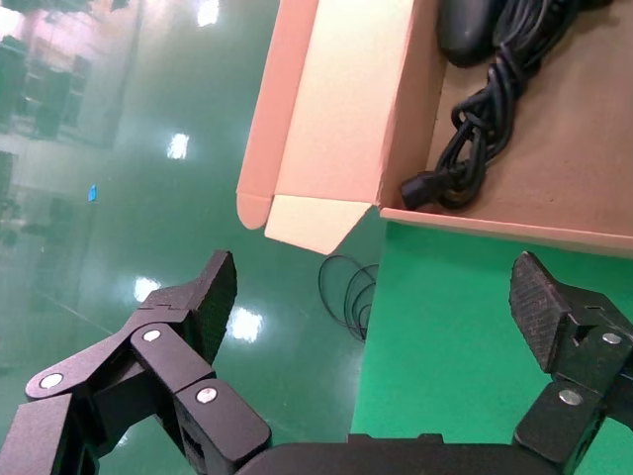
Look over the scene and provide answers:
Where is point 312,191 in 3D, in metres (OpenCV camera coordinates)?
(-0.003, -0.044, 0.417)

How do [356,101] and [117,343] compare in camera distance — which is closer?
[117,343]

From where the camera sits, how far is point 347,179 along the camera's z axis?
392 millimetres

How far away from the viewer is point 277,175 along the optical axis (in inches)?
17.58

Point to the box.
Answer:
[619,129]

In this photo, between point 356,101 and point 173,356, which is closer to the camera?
point 173,356

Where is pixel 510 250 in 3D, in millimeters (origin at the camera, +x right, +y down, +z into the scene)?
(137, 9, 293)

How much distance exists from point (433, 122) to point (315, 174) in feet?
0.413

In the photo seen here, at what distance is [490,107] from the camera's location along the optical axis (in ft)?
0.979

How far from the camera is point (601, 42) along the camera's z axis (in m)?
0.269

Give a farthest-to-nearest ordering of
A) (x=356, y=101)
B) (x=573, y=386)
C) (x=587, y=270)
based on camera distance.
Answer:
(x=356, y=101)
(x=587, y=270)
(x=573, y=386)

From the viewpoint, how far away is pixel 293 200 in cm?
43.2

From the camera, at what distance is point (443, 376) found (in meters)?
0.312

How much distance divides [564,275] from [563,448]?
23.3 cm

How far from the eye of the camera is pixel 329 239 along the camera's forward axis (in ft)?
1.314

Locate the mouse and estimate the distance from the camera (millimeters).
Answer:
(466, 30), 310 millimeters

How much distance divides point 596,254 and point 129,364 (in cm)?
27.0

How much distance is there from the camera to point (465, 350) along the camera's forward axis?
30.4 centimetres

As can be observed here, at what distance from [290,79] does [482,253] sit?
26.6cm

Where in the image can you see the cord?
(486, 119)
